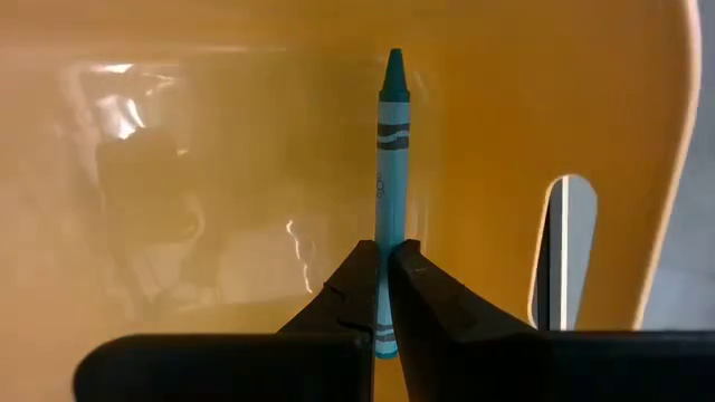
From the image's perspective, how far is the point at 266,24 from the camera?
11.0 centimetres

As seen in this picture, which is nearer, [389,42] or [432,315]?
[432,315]

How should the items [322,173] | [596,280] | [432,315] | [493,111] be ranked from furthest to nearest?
[322,173] → [493,111] → [596,280] → [432,315]

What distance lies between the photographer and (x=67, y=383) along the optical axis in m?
0.123

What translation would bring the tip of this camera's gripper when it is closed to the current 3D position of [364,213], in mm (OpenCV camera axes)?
(-7, -13, 29)

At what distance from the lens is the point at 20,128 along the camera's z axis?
0.332 ft

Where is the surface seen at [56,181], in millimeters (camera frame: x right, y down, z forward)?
(-89, -6, 107)

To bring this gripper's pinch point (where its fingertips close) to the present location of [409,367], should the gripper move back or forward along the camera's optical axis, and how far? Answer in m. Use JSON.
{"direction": "back", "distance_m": 0.027}

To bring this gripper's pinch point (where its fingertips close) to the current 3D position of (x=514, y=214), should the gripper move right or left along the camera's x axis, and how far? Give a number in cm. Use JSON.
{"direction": "right", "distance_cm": 3.6}

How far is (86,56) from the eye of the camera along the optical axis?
0.327 ft

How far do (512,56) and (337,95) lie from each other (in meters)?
0.055

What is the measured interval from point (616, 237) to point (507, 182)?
33 millimetres

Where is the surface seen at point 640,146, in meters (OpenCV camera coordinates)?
(0.058, -0.011, 0.073)

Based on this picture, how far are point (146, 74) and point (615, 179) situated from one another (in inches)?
4.93

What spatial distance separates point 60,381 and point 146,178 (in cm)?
7.7

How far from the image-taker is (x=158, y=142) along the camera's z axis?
0.112m

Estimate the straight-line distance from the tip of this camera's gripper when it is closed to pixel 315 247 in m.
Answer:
0.037

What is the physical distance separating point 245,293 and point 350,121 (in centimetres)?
7.4

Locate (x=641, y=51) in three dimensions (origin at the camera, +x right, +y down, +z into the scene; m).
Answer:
(0.055, -0.028, 0.068)

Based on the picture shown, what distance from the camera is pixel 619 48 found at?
0.234ft

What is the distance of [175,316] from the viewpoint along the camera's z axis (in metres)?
0.129

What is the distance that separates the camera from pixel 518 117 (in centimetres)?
9.9

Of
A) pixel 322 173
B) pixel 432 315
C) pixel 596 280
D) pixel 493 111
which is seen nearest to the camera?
pixel 432 315

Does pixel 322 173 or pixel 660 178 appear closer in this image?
pixel 660 178

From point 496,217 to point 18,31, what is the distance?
0.141 metres

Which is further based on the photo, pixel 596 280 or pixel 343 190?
pixel 343 190

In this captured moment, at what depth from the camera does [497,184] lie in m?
0.110
